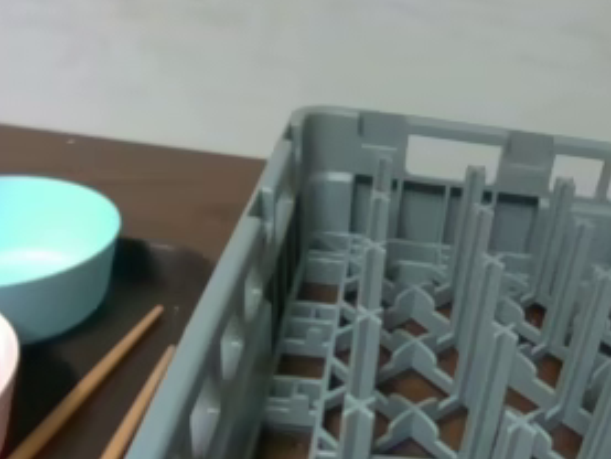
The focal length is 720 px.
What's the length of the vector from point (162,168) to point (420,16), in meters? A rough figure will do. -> Roughly 0.23 m in a straight line.
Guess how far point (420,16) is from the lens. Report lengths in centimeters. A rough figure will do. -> Depth: 55 cm.
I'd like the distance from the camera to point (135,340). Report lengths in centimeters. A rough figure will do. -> I'd say 39 cm.
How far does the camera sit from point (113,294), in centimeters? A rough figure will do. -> Maybe 43 cm.
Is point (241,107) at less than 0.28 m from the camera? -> no
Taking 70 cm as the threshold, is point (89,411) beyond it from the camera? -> no
